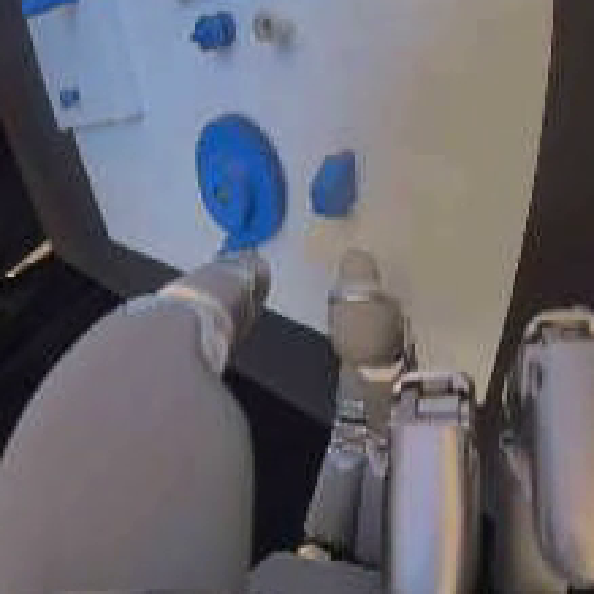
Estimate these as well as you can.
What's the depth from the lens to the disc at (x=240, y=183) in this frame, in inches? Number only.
7
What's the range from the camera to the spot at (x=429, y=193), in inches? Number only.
6
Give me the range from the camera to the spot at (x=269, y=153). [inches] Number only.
7
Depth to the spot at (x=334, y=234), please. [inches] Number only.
8
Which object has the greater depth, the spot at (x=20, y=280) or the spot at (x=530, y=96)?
spot at (x=20, y=280)
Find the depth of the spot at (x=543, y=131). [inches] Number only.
4
